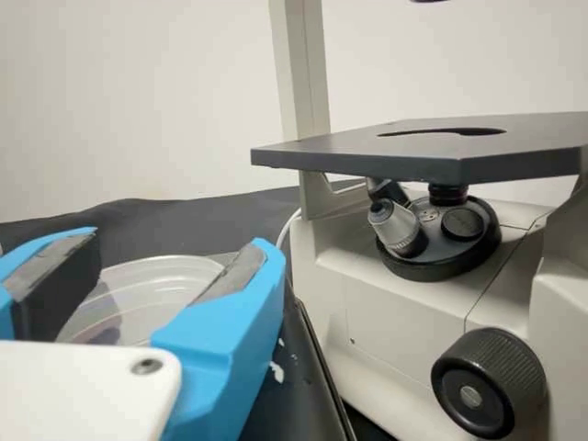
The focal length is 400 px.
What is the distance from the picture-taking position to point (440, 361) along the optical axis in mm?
183

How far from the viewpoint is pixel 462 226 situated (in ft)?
0.704

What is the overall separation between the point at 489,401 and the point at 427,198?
0.109m

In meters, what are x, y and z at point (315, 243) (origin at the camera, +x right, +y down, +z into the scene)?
(0.014, 0.016, 0.267)

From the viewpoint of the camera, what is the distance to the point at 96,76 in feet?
2.836

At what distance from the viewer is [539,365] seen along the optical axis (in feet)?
0.572

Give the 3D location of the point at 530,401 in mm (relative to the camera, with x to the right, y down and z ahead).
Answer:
(97, 75, 167)

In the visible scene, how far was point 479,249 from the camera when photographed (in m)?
0.211

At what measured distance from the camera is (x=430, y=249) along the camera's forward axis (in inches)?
8.51

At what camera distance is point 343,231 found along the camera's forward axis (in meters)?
0.280

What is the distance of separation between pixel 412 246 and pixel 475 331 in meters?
0.050

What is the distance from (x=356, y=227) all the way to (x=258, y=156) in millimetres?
94

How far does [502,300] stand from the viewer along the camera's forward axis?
0.195m

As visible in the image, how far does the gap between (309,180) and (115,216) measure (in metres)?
0.412

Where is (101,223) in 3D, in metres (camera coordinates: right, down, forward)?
(-0.266, 0.006, 0.555)

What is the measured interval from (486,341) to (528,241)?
0.223 feet

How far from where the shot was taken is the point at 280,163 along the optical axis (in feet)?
0.711
